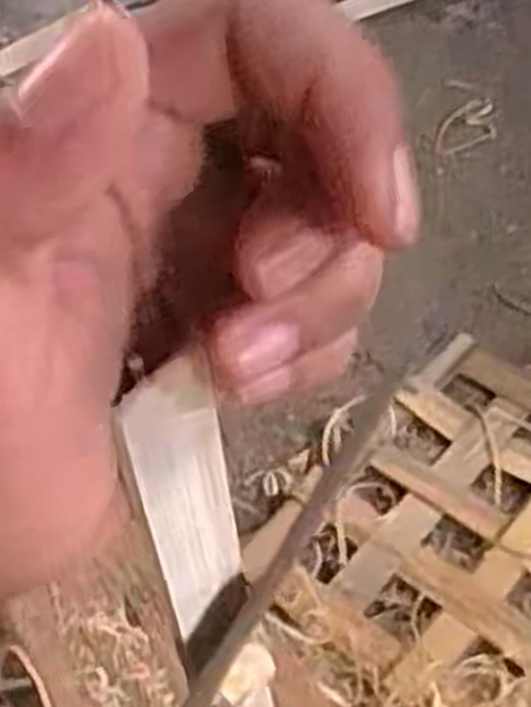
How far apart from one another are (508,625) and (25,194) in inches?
19.23

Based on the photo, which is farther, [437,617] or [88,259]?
[437,617]

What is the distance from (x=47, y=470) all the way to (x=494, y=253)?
0.631m

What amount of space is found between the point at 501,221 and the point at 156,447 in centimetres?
61.6

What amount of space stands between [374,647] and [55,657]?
16.6 centimetres

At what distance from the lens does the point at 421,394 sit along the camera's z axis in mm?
663

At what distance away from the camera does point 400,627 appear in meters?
0.577

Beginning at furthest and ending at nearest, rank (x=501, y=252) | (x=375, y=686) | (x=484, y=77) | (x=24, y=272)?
1. (x=484, y=77)
2. (x=501, y=252)
3. (x=375, y=686)
4. (x=24, y=272)

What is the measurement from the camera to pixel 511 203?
0.783 meters

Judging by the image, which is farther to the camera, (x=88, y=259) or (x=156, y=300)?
(x=156, y=300)

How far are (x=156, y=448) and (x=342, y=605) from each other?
1.334 ft

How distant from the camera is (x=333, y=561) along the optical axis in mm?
599

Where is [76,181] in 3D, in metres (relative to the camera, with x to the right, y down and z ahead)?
(-0.024, -0.022, 0.131)

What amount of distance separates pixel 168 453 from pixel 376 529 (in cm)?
42.3

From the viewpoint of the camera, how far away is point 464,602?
575 millimetres

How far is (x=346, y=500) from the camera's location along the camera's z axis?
0.626 meters

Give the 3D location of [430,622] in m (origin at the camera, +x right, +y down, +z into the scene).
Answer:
(0.087, 0.143, 0.570)

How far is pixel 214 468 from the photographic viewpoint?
0.720ft

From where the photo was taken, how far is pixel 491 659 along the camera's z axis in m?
0.549

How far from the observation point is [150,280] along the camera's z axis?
0.185 meters

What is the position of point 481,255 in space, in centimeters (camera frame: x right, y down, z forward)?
(15.3, -7.0, 75.0)

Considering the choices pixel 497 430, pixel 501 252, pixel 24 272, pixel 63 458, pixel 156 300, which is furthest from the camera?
pixel 501 252

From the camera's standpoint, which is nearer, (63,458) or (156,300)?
(63,458)
